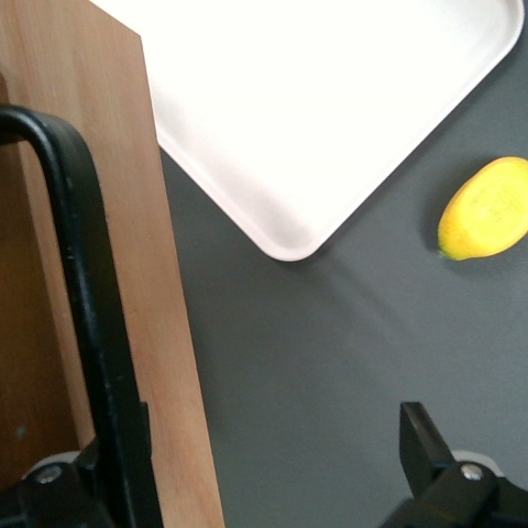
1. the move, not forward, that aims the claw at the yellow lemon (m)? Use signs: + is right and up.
0.145, 0.073
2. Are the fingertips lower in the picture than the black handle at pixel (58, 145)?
yes
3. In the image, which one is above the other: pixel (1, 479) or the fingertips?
the fingertips
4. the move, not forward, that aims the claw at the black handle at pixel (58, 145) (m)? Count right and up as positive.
-0.051, 0.089
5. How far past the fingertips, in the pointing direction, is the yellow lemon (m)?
0.148
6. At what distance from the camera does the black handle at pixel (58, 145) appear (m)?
0.107
